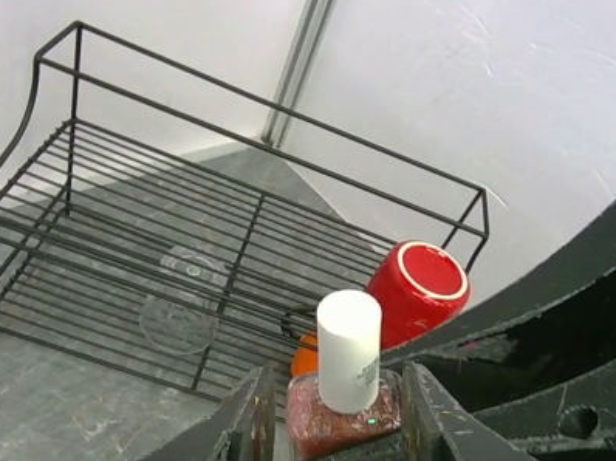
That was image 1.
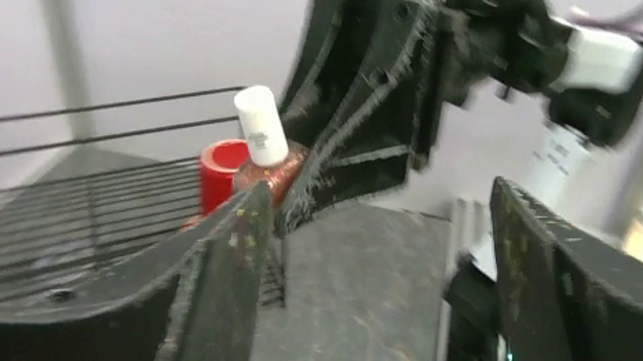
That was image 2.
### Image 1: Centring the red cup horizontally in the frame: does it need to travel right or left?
left

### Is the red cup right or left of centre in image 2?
left

